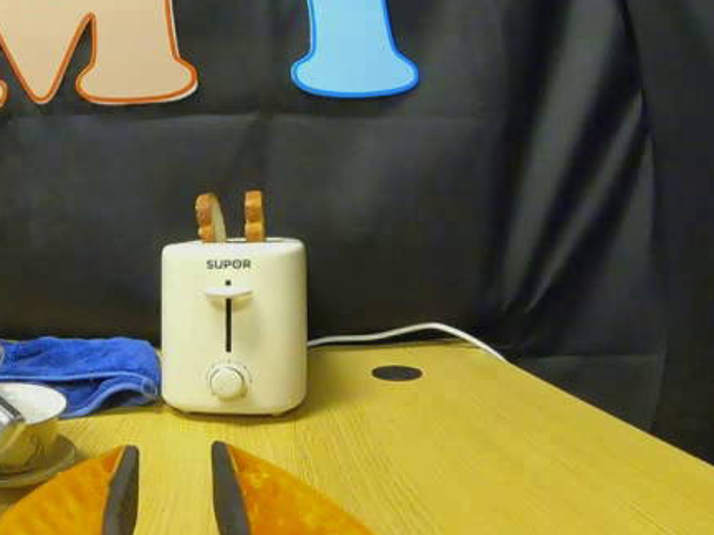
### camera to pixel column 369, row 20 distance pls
59.7 centimeters

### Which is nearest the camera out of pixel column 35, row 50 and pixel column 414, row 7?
Pixel column 35, row 50

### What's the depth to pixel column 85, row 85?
53.7 centimeters

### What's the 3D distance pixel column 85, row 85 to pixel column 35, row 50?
8.8 centimeters

